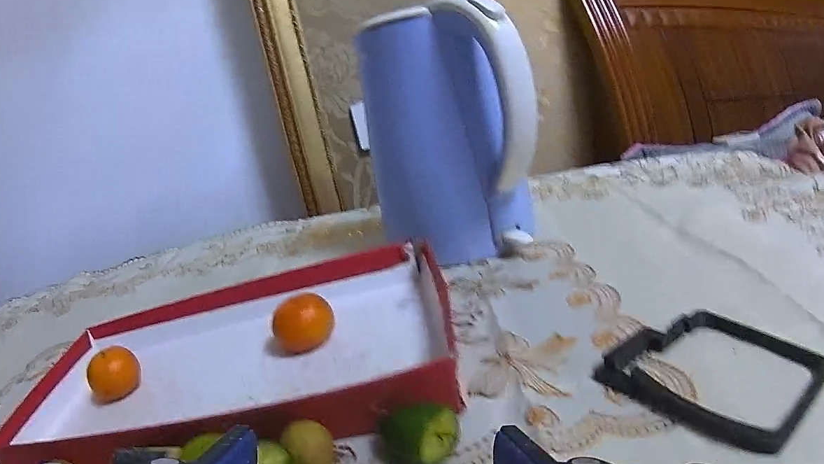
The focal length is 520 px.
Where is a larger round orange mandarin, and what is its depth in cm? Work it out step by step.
Location: (302, 319)
Edge pixels: (276, 339), (329, 306)
Apparent span = sqrt((329 - 276)^2 + (339 - 306)^2) = 62 px
Real span ≈ 4.4 cm
Distance from the camera = focal length * real span / apparent span = 520 * 4.4 / 62 = 36.9 cm
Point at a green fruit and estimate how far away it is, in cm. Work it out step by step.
Location: (418, 436)
Edge pixels: (383, 447), (459, 429)
Apparent span = sqrt((459 - 383)^2 + (447 - 429)^2) = 78 px
Real span ≈ 3.7 cm
Distance from the camera = focal length * real span / apparent span = 520 * 3.7 / 78 = 24.7 cm
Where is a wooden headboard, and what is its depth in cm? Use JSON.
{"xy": [694, 60], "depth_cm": 91.9}
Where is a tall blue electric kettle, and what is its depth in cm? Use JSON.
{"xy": [450, 98], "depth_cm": 41.2}
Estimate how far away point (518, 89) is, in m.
0.361
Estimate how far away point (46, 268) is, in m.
1.054
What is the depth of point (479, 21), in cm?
34.8
